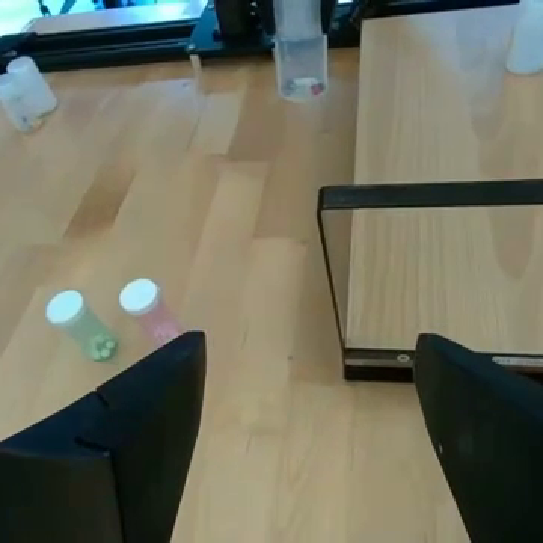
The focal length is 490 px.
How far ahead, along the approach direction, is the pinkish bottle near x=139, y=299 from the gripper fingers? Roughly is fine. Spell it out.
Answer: two hundred five millimetres
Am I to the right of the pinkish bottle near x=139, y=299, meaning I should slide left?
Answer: yep
